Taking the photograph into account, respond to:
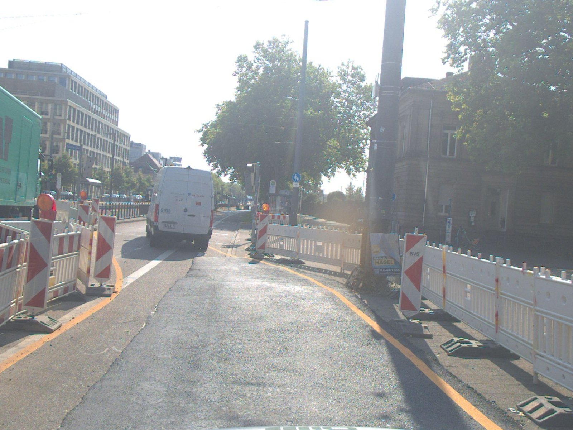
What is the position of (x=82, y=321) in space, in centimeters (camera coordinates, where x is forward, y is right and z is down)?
(766, -271, 135)

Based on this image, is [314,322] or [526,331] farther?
[314,322]

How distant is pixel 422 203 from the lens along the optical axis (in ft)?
132

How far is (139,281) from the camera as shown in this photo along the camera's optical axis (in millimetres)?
11812

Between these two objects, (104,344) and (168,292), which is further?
(168,292)

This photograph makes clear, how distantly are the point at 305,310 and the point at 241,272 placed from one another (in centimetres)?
522

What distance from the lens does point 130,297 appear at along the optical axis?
981cm

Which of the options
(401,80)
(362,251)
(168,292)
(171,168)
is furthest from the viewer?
(171,168)

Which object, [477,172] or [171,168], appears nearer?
[171,168]

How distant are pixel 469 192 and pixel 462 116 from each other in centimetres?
640

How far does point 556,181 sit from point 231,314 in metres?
37.9

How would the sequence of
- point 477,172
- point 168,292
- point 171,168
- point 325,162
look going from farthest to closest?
point 325,162
point 477,172
point 171,168
point 168,292

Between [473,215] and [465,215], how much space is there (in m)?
0.54

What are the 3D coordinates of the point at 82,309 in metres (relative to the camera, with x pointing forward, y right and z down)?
(8.63, -3.06, 1.35)

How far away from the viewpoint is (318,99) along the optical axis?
59.6m

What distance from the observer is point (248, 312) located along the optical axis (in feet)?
28.0

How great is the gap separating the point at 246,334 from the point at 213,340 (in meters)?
0.44

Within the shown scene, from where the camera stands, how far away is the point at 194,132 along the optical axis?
60941 mm

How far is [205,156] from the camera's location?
64713mm

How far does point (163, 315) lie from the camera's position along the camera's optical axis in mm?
8660

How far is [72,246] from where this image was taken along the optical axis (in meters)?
8.92

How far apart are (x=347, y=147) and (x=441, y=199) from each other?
2112 cm

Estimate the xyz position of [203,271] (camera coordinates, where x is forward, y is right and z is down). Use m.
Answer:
(13.92, -1.99, 1.29)
